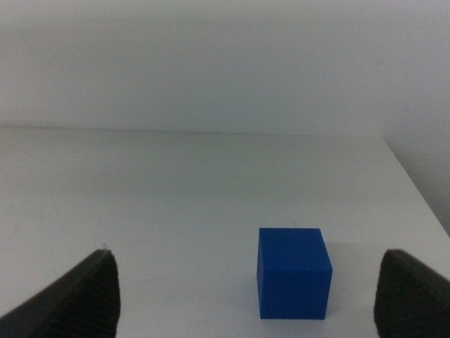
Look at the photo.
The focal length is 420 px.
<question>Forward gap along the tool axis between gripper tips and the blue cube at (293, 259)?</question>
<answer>17.0cm</answer>
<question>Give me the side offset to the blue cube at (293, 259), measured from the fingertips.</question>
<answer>4.4cm right</answer>
